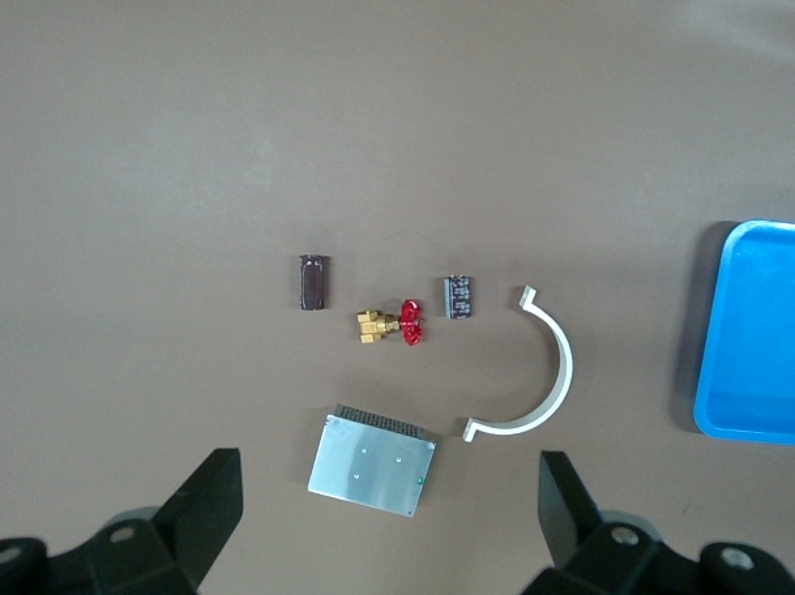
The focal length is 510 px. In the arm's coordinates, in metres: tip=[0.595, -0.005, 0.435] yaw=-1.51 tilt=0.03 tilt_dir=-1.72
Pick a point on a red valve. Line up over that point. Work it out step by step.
Red valve: pixel (410, 311)
Going straight down, the gripper lands at: (402, 309)
Gap right in the image ~ 0.009 m
Gap up in the image ~ -0.002 m
Image right, in the arm's axes = (cos(yaw), sin(yaw)) = (cos(-1.51), sin(-1.51)) = (0.061, -0.998)
Image up, in the arm's axes = (-sin(yaw), cos(yaw)) = (0.998, 0.061)
Move = gap right * image right + gap up * image up = 0.009 * (0.061, -0.998) + (-0.002) * (0.998, 0.061) = (-0.001, -0.009) m
Target = tip + move = (0.595, -0.005) + (-0.001, -0.009) = (0.594, -0.014) m
Length of the move = sqrt((-0.001)**2 + (-0.009)**2) = 0.009 m
Lined up to begin with (within 0.02 m)? 0.009 < 0.02, so yes
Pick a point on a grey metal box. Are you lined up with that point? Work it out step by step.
Grey metal box: pixel (372, 457)
Going straight down, the gripper lands at: (402, 309)
Gap right in the image ~ -0.039 m
Gap up in the image ~ -0.173 m
Image right, in the arm's axes = (cos(yaw), sin(yaw)) = (cos(-1.51), sin(-1.51)) = (0.061, -0.998)
Image up, in the arm's axes = (-sin(yaw), cos(yaw)) = (0.998, 0.061)
Move = gap right * image right + gap up * image up = -0.039 * (0.061, -0.998) + (-0.173) * (0.998, 0.061) = (-0.175, 0.028) m
Target = tip + move = (0.595, -0.005) + (-0.175, 0.028) = (0.420, 0.023) m
Length of the move = sqrt((-0.175)**2 + 0.028**2) = 0.177 m
Lined up (within 0.02 m)? 0.177 >= 0.02, so no
